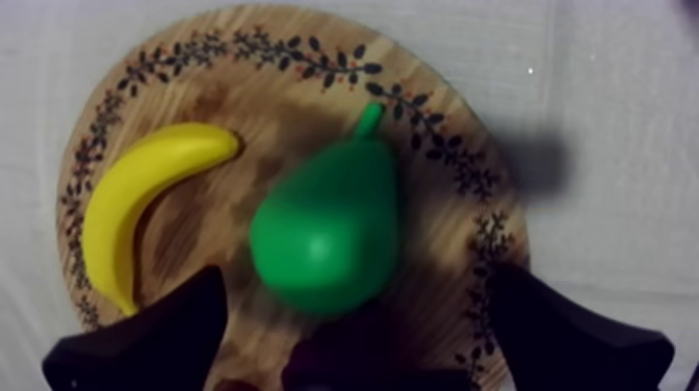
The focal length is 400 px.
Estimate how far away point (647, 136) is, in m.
0.180
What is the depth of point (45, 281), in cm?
28.0
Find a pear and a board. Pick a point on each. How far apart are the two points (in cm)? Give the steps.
Pear: pixel (328, 239), depth ~ 16.4 cm
Board: pixel (312, 93), depth ~ 20.4 cm
Offset across the image ~ 7.2 cm
Depth offset = 20.4 - 16.4 = 4.0 cm
Distance = sqrt(offset across the image**2 + depth offset**2) = sqrt(7.2**2 + 4.0**2) = 8.2 cm
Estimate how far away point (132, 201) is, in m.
0.204
